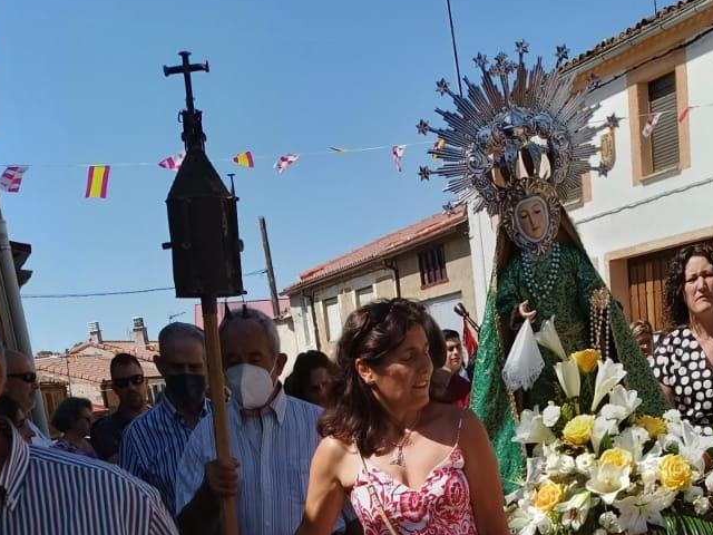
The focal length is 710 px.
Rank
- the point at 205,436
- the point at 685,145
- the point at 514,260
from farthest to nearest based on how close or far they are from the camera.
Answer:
the point at 685,145, the point at 514,260, the point at 205,436

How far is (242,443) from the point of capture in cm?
265

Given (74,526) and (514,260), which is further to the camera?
(514,260)

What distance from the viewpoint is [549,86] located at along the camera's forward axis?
3.32 metres

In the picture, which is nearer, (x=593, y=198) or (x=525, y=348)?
(x=525, y=348)

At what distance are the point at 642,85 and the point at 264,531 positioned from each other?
445 inches

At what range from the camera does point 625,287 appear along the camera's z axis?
12.7 metres

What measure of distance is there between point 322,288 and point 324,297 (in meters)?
0.33

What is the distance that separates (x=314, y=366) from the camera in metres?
4.03

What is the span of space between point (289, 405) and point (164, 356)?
2.35ft

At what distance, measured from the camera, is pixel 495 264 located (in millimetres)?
3306

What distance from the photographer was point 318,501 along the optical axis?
7.15 ft

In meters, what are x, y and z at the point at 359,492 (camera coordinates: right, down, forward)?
(0.01, 0.66, 2.06)

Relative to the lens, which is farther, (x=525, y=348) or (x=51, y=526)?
(x=525, y=348)

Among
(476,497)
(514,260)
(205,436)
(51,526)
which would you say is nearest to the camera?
(51,526)

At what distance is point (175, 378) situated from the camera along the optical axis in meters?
3.12

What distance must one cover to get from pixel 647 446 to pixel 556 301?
85 centimetres

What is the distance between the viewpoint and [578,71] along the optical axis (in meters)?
12.3

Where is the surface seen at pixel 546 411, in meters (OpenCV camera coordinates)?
(0.72, 0.55, 2.61)

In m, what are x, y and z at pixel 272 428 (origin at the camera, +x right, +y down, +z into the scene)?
(-0.30, 0.60, 2.68)

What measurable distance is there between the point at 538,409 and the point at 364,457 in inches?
39.9

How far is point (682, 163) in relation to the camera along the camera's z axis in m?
11.1

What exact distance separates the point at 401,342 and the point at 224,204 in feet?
2.31
